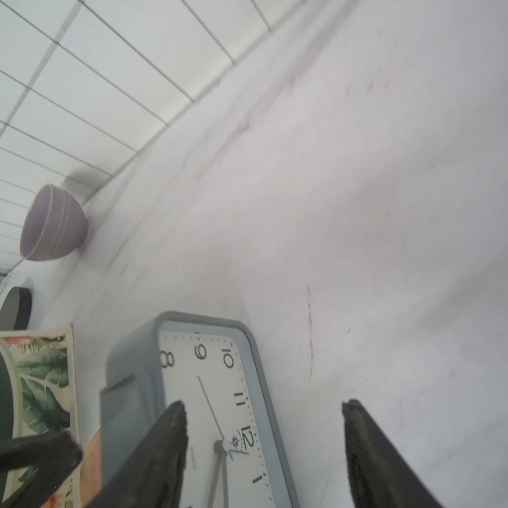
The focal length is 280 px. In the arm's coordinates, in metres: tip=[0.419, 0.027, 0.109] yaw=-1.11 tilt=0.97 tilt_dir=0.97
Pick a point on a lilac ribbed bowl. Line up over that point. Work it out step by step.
Lilac ribbed bowl: at (52, 225)
Where the gripper would land: (363, 392)
Offset right in the image ≈ -0.404 m
Offset up in the image ≈ 0.184 m
Image right, in the arm's axes = (cos(yaw), sin(yaw)) = (cos(-1.11), sin(-1.11)) = (0.445, -0.896)
Image up, in the arm's axes = (-sin(yaw), cos(yaw)) = (0.896, 0.445)
Move = offset right × image right + offset up × image up = -0.404 × (0.445, -0.896) + 0.184 × (0.896, 0.445) = (-0.015, 0.444) m
Target = tip + move = (0.419, 0.027) + (-0.015, 0.444) = (0.404, 0.471) m
Distance to move = √((-0.015)² + 0.444²) = 0.444 m
Already lined up (within 0.02 m)? 0.444 ≥ 0.02, so no
